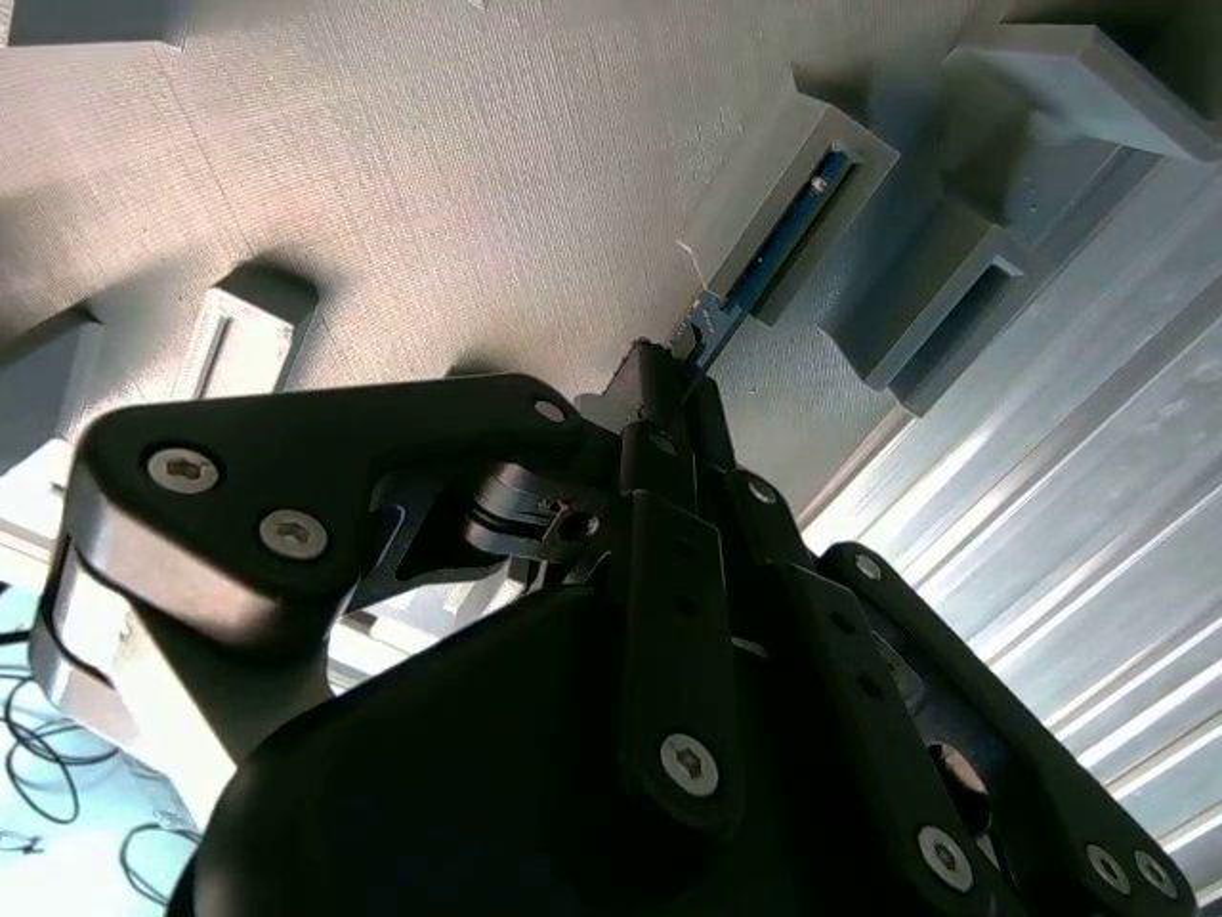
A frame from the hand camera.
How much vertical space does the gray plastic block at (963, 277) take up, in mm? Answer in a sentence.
Its top is 27 mm up.
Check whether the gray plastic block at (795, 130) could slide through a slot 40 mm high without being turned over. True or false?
true
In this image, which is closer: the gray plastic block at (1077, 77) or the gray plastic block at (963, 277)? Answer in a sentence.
The gray plastic block at (1077, 77) sits closer.
